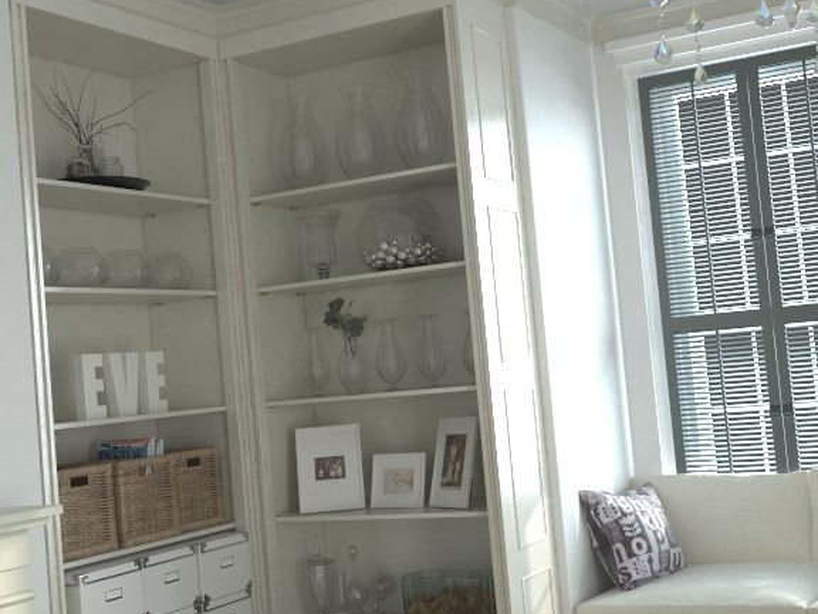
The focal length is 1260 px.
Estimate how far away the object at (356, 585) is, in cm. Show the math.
Edge pixels: (356, 546), (356, 607)
True size ≈ 22.0 cm
Apparent size = 607 − 546 = 61 px
Depth = focal length × true size / apparent size = 1260 × 22.0 / 61 = 454.4 cm
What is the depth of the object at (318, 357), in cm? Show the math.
Edge pixels: (310, 328), (319, 393)
True size ≈ 24.0 cm
Apparent size = √((319 − 310)² + (393 − 328)²) = 66 px
Depth = focal length × true size / apparent size = 1260 × 24.0 / 66 = 458.2 cm
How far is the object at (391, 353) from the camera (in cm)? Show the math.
Edge pixels: (392, 318), (392, 388)
True size ≈ 24.7 cm
Apparent size = 388 − 318 = 70 px
Depth = focal length × true size / apparent size = 1260 × 24.7 / 70 = 444.6 cm
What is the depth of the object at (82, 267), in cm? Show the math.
Edge pixels: (58, 264), (107, 264)
True size ≈ 15.8 cm
Apparent size = 107 − 58 = 49 px
Depth = focal length × true size / apparent size = 1260 × 15.8 / 49 = 406.3 cm
